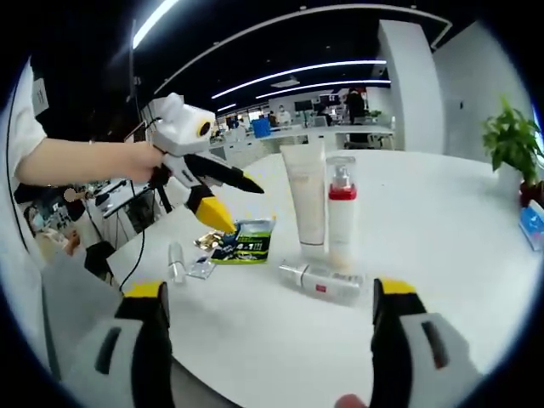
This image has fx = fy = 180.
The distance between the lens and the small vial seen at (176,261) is 298 mm.
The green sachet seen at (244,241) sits 365 mm from the camera.
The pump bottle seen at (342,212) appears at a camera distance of 215 mm.
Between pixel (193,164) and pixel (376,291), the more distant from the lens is pixel (193,164).
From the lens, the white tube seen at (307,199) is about 244 mm away.
